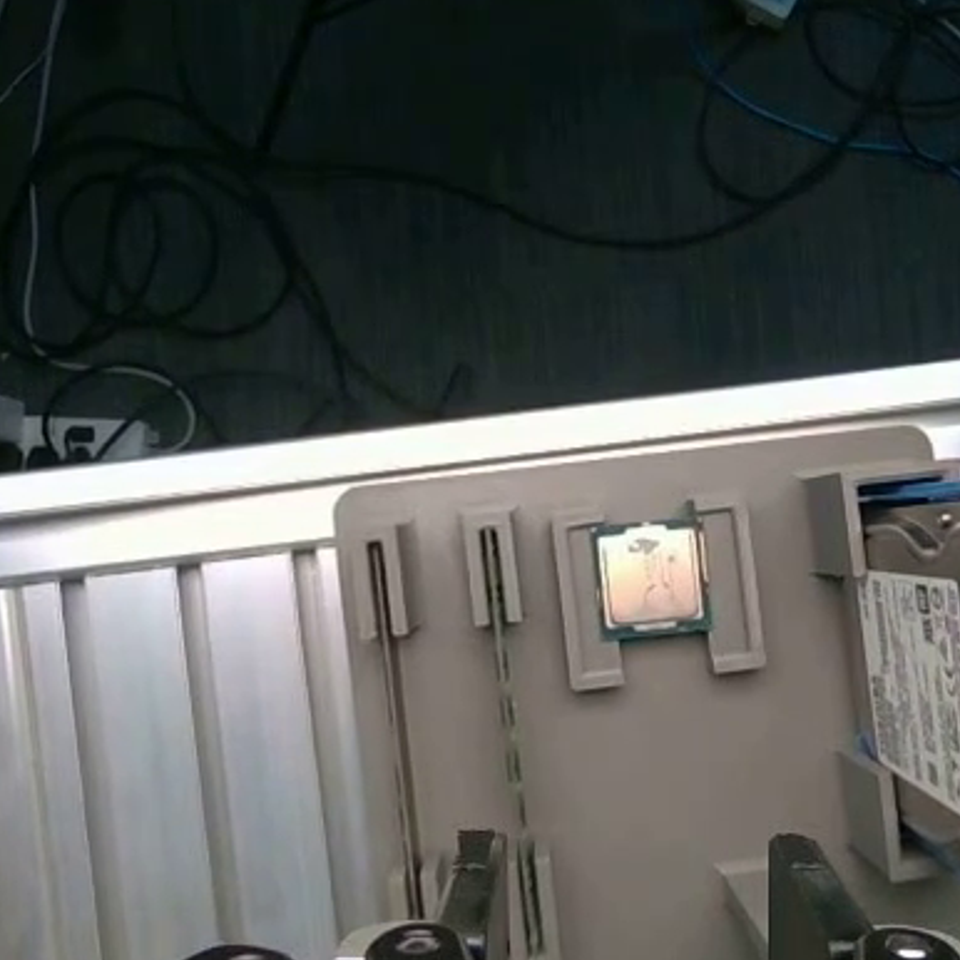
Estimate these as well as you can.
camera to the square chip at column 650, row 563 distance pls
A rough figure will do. 0.32 m
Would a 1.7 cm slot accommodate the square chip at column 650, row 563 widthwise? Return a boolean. False
